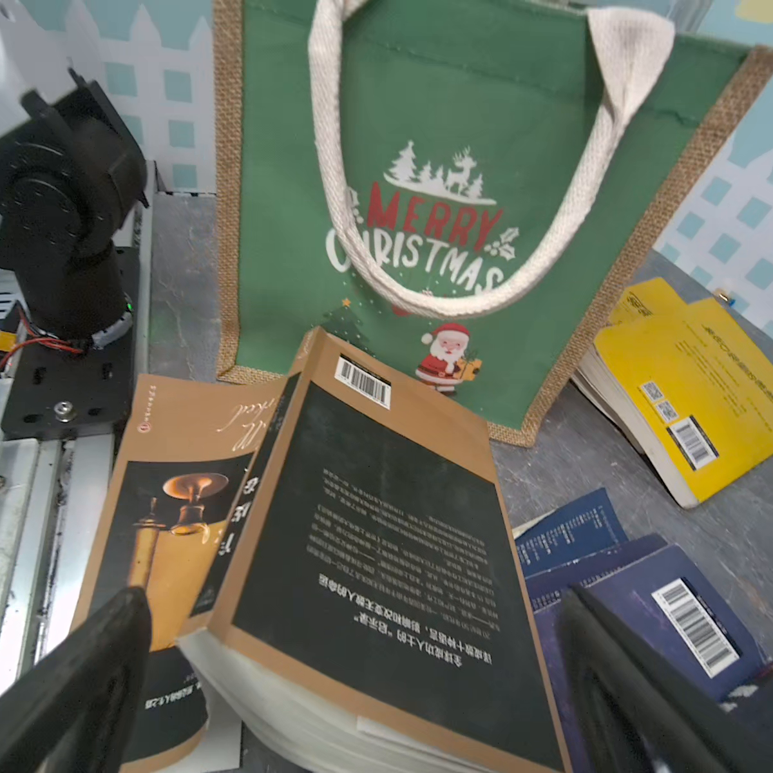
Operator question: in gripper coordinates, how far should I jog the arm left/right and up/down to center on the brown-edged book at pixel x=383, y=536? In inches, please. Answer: right by 0.4, down by 2.2
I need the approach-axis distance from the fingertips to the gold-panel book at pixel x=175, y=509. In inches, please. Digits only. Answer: 5.1
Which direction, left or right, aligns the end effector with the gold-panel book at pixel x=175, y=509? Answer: left
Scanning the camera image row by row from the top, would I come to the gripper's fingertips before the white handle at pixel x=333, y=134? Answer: no
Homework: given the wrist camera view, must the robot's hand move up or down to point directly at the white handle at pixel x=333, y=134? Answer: up
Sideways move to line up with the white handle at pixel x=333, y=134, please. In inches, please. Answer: left by 0.5
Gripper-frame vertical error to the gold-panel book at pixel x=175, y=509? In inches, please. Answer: down by 3.6
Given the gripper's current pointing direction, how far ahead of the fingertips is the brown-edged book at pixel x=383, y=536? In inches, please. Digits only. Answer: 3.0
